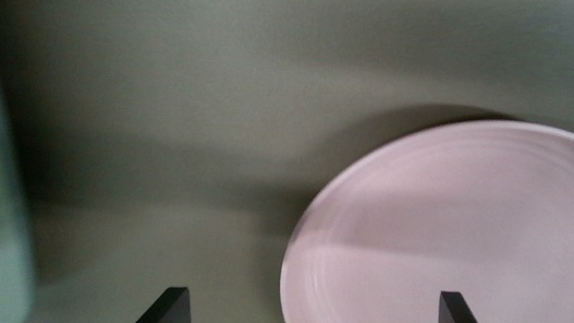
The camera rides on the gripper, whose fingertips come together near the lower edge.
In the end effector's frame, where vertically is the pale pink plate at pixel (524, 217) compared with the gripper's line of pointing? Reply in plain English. Seen from the wrist camera, the pale pink plate sits off the gripper axis vertically, at 2.3 centimeters up.
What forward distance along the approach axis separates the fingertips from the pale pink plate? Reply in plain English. Looking down the gripper's axis, the fingertips are behind the pale pink plate by 6.1 centimeters.
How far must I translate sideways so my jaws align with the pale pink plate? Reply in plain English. For the fingers to line up with the pale pink plate, the hand should shift 10.7 centimeters right.
